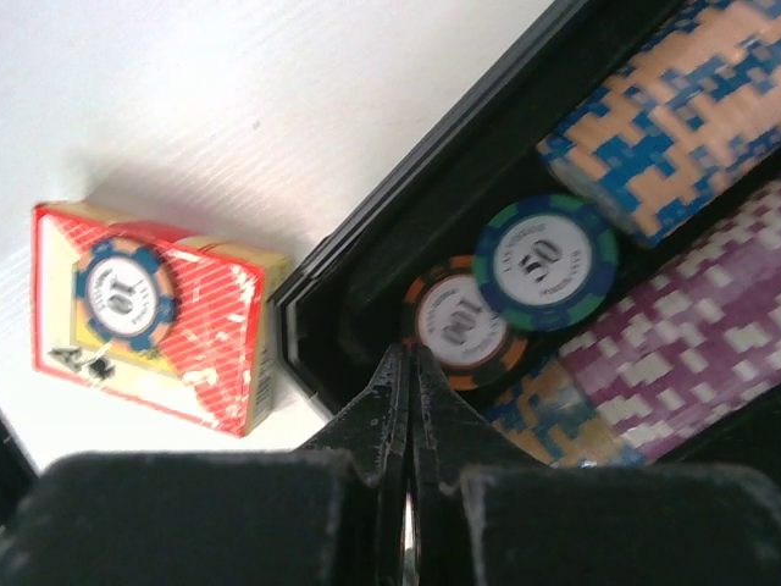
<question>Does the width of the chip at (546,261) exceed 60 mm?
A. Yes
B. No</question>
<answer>B. No</answer>
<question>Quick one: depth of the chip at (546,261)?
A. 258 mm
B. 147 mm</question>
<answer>B. 147 mm</answer>
